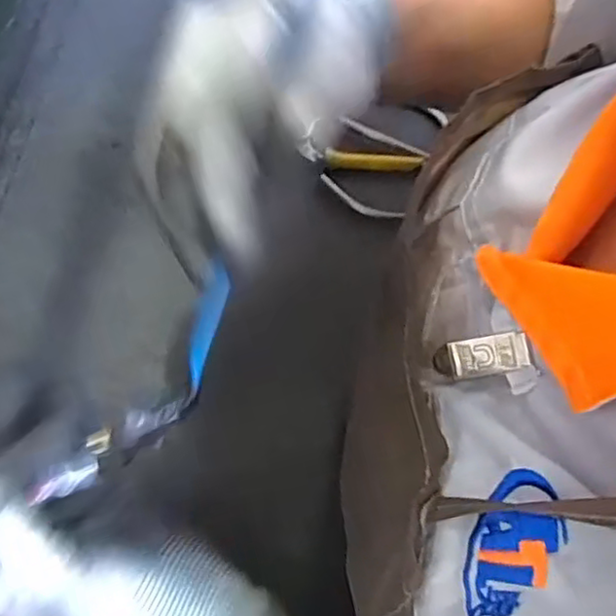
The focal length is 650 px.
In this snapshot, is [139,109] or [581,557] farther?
[139,109]

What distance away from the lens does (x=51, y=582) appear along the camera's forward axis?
211 millimetres

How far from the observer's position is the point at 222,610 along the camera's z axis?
0.780 feet

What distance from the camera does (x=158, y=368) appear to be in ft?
1.328

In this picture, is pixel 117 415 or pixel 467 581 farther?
pixel 117 415

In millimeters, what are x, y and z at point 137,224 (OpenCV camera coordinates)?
(-120, -57, 442)

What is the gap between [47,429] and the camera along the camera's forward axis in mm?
258

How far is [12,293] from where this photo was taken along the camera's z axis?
40.4cm

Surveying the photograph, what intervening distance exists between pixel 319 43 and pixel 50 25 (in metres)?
0.345

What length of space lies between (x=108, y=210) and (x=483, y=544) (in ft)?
1.123

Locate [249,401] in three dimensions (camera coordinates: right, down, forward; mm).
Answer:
(-42, 64, 435)

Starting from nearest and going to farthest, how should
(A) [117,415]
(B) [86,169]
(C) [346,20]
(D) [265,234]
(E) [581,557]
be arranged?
(E) [581,557]
(D) [265,234]
(C) [346,20]
(A) [117,415]
(B) [86,169]

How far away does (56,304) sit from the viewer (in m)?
0.406

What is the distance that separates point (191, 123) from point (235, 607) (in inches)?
7.18

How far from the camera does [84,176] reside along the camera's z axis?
1.473 ft

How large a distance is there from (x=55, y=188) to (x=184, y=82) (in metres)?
0.242

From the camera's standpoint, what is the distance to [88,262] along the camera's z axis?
1.387 ft

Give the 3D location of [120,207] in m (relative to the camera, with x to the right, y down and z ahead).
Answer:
(-0.133, -0.069, 0.444)

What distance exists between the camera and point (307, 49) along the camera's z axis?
0.236 meters

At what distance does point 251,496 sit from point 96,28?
1.204 ft

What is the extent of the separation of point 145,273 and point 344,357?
0.481 ft

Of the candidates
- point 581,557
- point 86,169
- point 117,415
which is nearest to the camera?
point 581,557

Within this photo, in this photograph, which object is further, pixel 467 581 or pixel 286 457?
pixel 286 457
